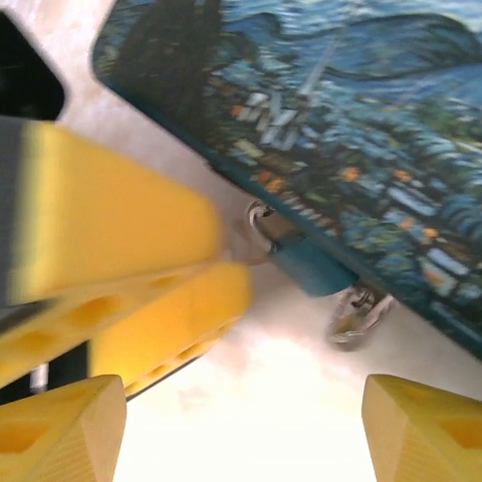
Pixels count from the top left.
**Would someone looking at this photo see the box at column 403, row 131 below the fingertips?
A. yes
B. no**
B

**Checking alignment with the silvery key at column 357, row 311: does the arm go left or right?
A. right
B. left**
A

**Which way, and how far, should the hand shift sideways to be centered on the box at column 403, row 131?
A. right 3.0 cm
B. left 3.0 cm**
A

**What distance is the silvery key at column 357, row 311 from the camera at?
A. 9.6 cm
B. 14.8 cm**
B

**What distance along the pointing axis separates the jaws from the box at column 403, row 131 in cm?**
0.8 cm

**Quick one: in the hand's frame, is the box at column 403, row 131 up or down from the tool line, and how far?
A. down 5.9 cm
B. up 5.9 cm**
B

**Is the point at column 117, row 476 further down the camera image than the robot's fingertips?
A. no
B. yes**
B

